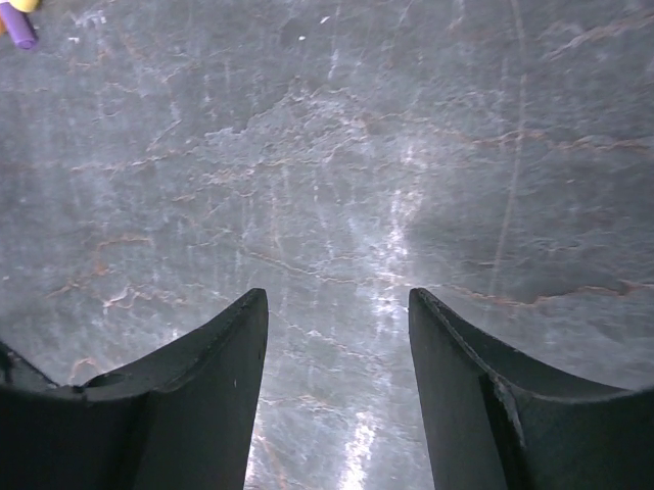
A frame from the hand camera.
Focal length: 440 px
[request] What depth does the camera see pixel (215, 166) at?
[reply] Depth: 0.241 m.
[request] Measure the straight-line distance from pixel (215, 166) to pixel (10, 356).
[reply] Straight line: 0.357 m.
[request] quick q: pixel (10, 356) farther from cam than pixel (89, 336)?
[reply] Yes.
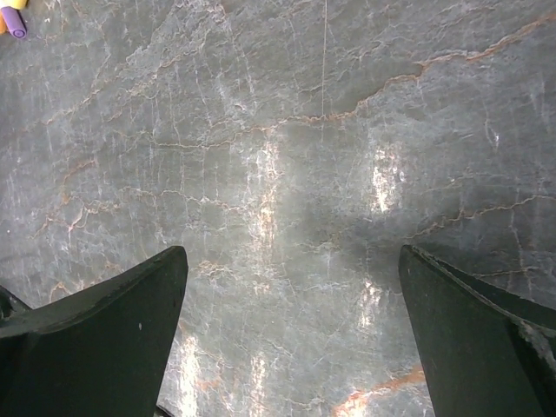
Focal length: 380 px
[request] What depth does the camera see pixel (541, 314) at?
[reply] Depth: 0.076 m.
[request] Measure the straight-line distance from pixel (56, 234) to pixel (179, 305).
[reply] Straight line: 0.277 m.
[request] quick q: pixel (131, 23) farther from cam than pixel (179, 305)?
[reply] Yes.
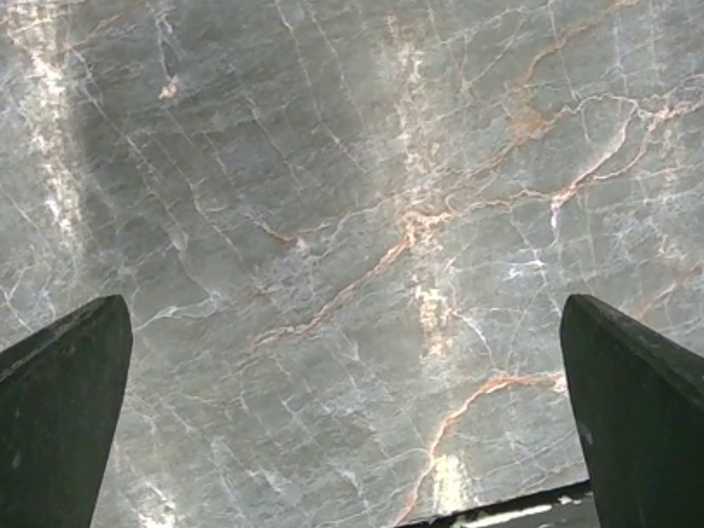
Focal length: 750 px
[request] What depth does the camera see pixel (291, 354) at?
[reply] Depth: 0.235 m.
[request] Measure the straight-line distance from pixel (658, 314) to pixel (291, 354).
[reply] Straight line: 0.128 m.
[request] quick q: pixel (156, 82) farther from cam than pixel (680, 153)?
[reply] No.
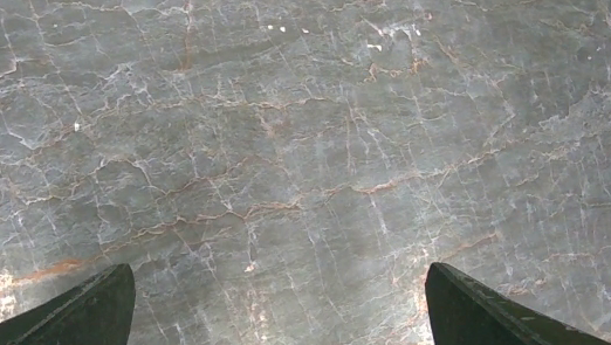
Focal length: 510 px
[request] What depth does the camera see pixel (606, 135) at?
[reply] Depth: 0.372 m.
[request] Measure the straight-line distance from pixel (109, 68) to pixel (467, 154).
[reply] Straight line: 0.213 m.
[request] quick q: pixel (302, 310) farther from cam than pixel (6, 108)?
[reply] Yes.
